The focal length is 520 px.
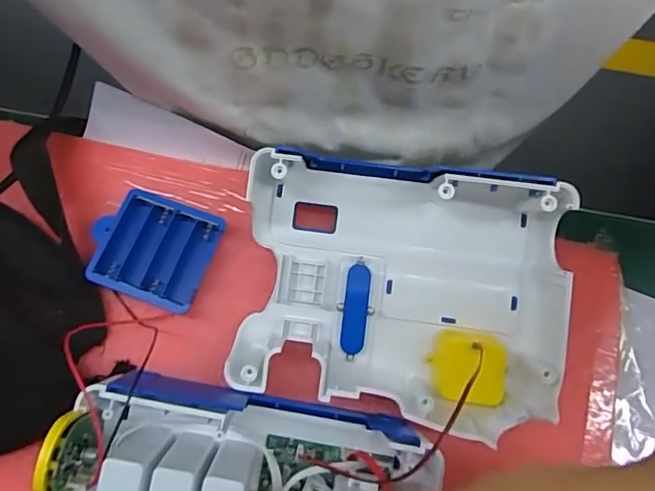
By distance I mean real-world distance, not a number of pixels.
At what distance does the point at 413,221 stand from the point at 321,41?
0.125 metres

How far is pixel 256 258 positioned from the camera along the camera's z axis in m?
0.345

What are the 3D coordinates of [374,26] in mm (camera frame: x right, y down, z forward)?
(24, -113, 255)

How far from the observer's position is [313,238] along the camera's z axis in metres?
0.332

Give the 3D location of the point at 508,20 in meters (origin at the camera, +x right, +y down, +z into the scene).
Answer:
(0.093, -0.116, 0.257)

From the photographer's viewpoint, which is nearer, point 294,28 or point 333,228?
point 294,28

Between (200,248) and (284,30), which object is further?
(200,248)

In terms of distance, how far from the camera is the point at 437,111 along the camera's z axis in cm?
33.2

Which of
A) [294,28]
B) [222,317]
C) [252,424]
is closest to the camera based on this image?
[294,28]

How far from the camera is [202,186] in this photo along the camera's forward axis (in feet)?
1.160

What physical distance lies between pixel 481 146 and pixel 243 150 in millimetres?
166

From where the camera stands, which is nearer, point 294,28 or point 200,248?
point 294,28

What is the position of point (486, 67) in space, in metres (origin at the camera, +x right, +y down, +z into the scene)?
(0.092, -0.104, 0.293)

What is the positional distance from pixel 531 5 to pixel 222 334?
0.254 metres

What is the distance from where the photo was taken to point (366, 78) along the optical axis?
31.1 cm

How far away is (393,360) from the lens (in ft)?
1.075

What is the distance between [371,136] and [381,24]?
0.112 metres

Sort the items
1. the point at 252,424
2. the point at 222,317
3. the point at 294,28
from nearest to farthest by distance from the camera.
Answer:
1. the point at 294,28
2. the point at 252,424
3. the point at 222,317

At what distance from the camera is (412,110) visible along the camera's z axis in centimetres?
33.4

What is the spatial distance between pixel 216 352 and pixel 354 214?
0.120 metres

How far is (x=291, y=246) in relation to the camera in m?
0.327

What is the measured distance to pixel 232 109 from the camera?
1.074 ft

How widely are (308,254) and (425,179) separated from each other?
0.085m
